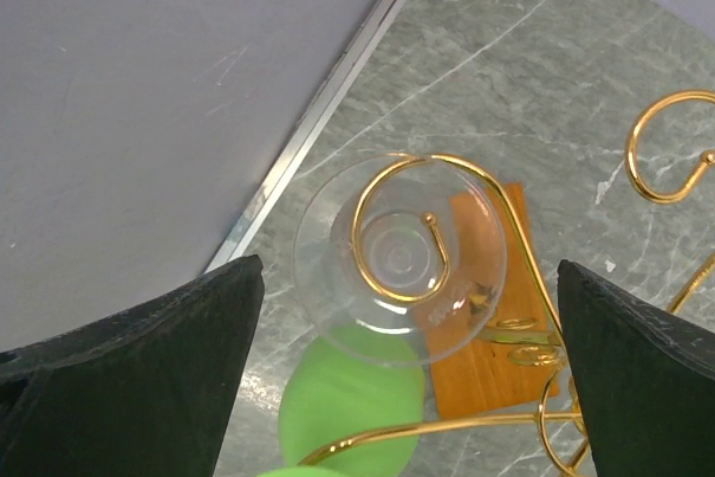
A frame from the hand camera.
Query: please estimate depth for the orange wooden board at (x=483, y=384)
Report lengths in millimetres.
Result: Approximately 490 mm
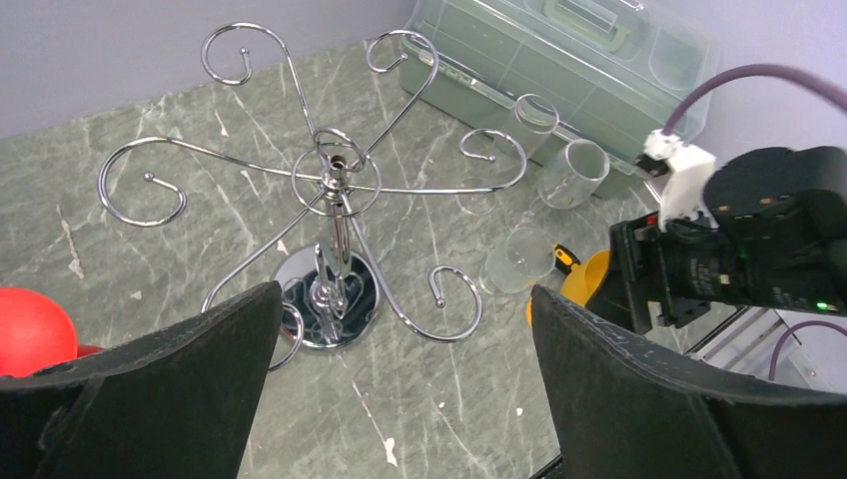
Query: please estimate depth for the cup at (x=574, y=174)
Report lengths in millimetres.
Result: Approximately 507 mm
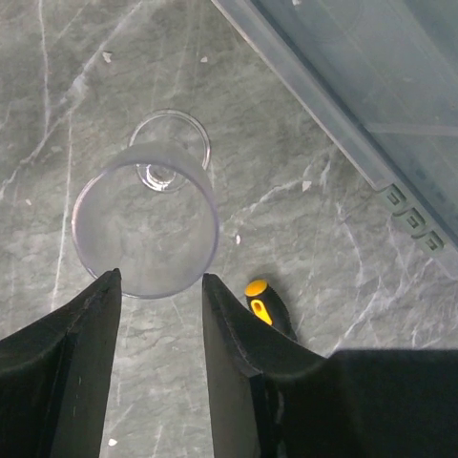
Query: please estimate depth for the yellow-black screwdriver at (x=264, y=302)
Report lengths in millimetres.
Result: Approximately 360 mm
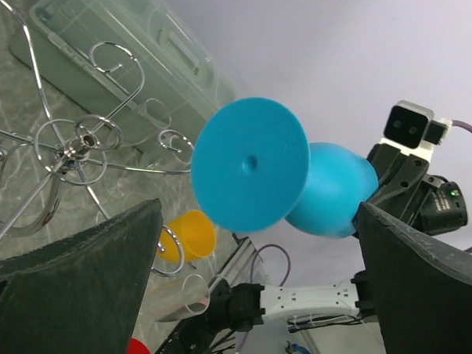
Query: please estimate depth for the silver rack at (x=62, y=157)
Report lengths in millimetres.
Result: Approximately 254 mm
